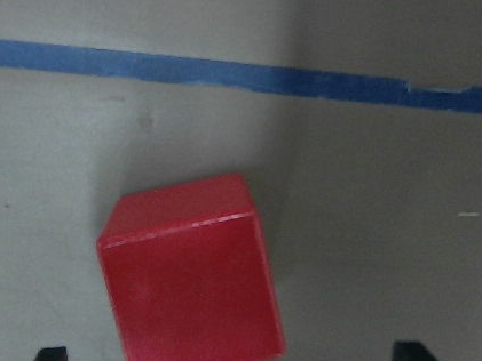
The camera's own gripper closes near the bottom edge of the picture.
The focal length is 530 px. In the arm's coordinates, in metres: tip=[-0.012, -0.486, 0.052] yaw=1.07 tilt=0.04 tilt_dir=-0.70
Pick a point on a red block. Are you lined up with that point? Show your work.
Red block: at (192, 280)
Where the gripper would land: (226, 354)
Error right in the picture ≈ -0.010 m
Error up in the picture ≈ 0.024 m
Picture right, in the arm's axes = (cos(yaw), sin(yaw)) = (cos(1.07), sin(1.07)) = (0.480, 0.877)
Picture up, in the arm's axes = (-sin(yaw), cos(yaw)) = (-0.877, 0.480)
Move = error right * picture right + error up * picture up = -0.010 * (0.480, 0.877) + 0.024 * (-0.877, 0.480) = (-0.026, 0.003) m
Target = tip + move = (-0.012, -0.486) + (-0.026, 0.003) = (-0.038, -0.483) m
Distance to move = sqrt((-0.026)^2 + 0.003^2) = 0.026 m
Lined up (within 0.02 m)? 0.026 >= 0.02, so no
